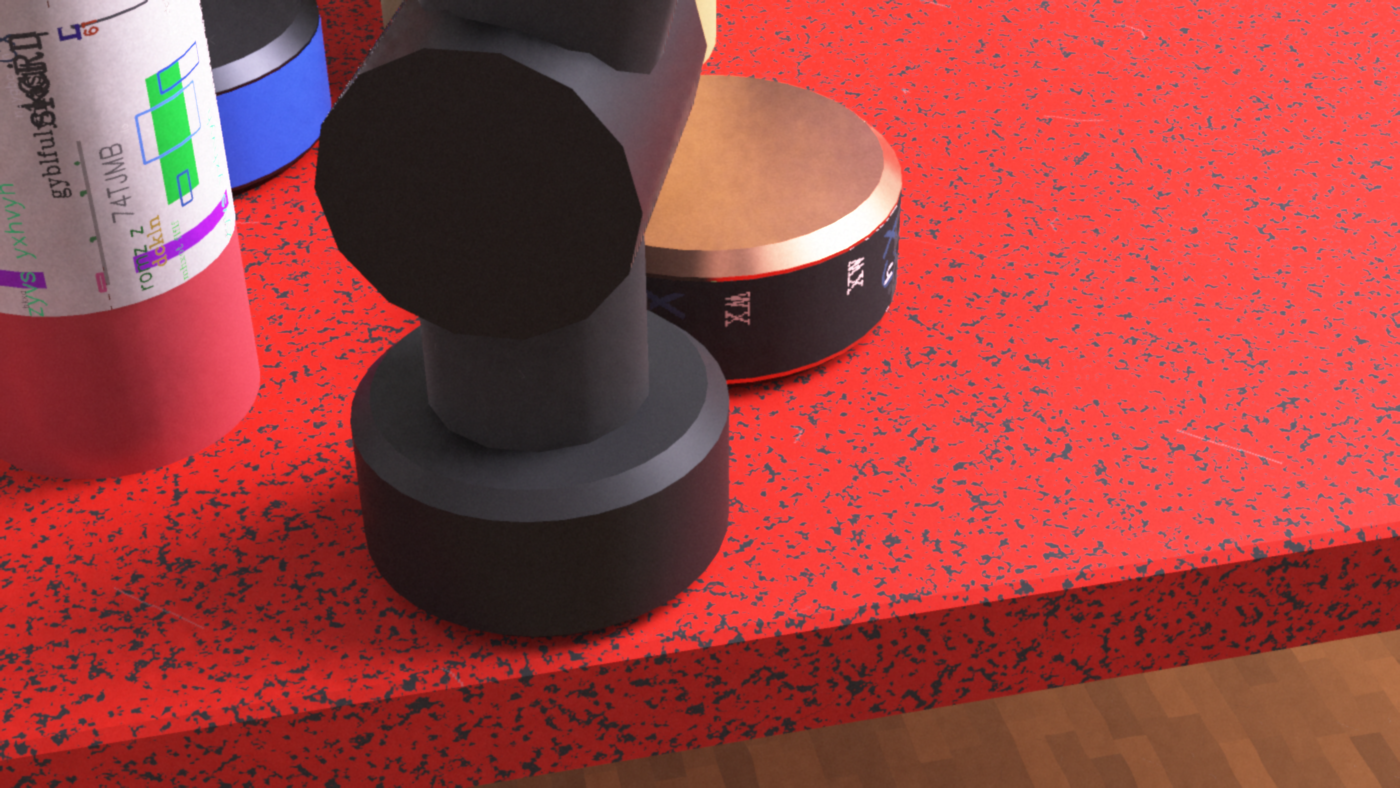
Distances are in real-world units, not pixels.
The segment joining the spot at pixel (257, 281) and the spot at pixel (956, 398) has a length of sixteen centimetres.
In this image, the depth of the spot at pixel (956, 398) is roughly forty-five centimetres.
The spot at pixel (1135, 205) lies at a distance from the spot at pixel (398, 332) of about eighteen centimetres.
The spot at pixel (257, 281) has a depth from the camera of forty-nine centimetres.
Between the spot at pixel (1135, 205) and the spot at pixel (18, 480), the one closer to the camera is the spot at pixel (18, 480).
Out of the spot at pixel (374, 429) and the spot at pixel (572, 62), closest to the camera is the spot at pixel (572, 62).
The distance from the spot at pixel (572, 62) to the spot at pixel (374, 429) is nine centimetres.
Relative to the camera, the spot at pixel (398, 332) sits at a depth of forty-seven centimetres.
